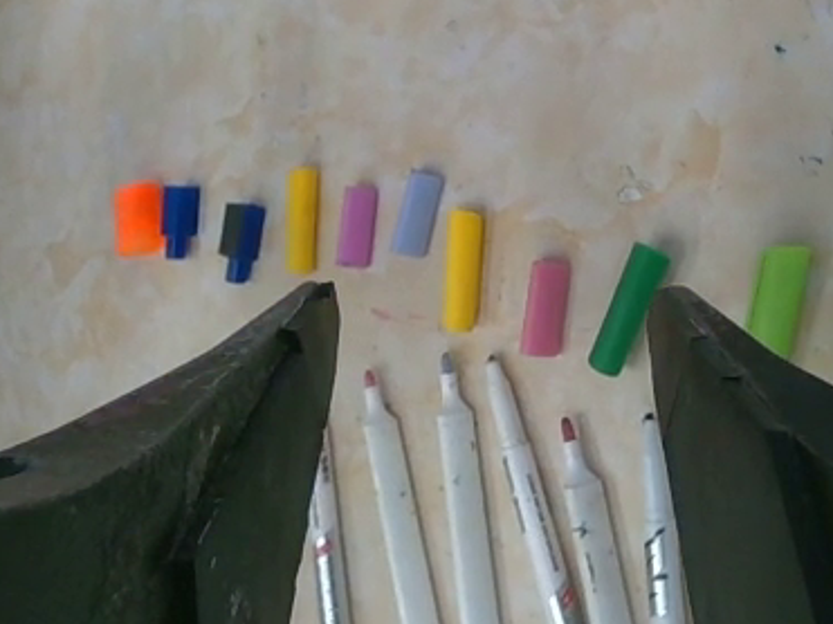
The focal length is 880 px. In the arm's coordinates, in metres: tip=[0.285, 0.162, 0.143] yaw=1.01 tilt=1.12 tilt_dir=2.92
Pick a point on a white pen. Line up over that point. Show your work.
White pen: at (526, 488)
Spot straight below the gripper: (745, 305)
Gap right in the image ≈ -0.074 m
Gap up in the image ≈ -0.058 m
Image right, in the arm's axes = (cos(yaw), sin(yaw)) = (cos(1.01), sin(1.01)) = (0.532, 0.847)
Image up, in the arm's axes = (-sin(yaw), cos(yaw)) = (-0.847, 0.532)
Move = gap right · image right + gap up · image up = -0.074 · (0.532, 0.847) + (-0.058) · (-0.847, 0.532) = (0.010, -0.094) m
Goal = tip + move = (0.285, 0.162) + (0.010, -0.094) = (0.295, 0.068) m
Length of the move = √(0.010² + (-0.094)²) = 0.095 m
Lined up already (within 0.02 m)? 0.095 ≥ 0.02, so no
